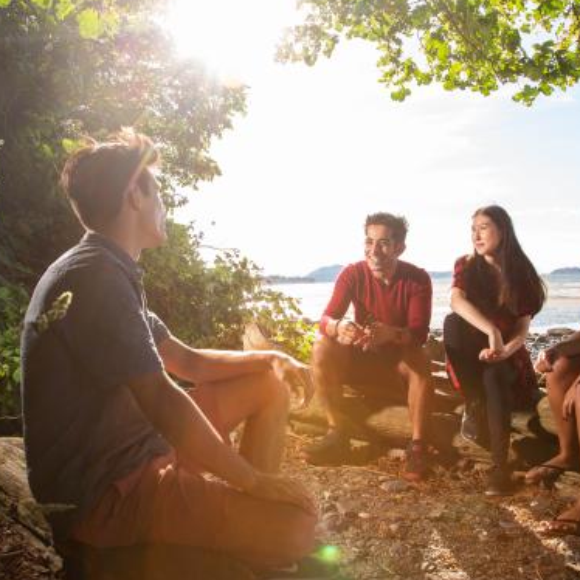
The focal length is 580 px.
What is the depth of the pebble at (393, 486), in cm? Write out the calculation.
Edge pixels: (379, 485), (410, 486)
Actual size ≈ 23.4 cm
Size in pixels = √((410 - 379)² + (486 - 485)²) = 31 px
Depth = focal length × actual size / size in pixels = 580 × 23.4 / 31 = 437.8 cm
